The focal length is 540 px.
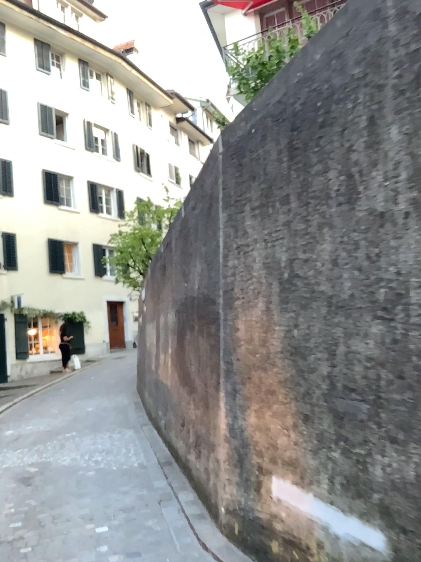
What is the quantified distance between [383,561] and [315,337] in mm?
1024

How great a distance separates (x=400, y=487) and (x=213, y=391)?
195 cm

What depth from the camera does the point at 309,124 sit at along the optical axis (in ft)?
9.48

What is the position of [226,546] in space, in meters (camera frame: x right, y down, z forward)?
(0.10, 1.64, 3.37)

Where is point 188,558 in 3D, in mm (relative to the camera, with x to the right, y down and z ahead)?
(-134, 1684, 3302)

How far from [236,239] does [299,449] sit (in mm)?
1493

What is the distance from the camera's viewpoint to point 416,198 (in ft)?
7.00

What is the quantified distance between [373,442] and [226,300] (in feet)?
5.51

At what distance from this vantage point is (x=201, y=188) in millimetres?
4939

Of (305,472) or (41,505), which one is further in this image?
(41,505)

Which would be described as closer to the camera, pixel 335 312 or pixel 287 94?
pixel 335 312

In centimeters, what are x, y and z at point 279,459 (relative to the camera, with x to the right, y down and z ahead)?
(38, 97, 295)

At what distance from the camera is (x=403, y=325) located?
2158 mm

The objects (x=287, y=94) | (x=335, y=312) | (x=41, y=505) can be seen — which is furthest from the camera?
(x=41, y=505)

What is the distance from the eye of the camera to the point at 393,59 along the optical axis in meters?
2.31

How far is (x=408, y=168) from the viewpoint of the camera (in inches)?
85.9

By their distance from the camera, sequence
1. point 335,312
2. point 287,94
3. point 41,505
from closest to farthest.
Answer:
point 335,312 → point 287,94 → point 41,505

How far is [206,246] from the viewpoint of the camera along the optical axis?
4.47m

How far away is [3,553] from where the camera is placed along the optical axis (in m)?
3.62

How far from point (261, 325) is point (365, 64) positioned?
1.53 meters

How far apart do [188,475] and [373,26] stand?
3808 mm

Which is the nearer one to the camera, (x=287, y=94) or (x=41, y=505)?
(x=287, y=94)

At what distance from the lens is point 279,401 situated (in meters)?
3.00
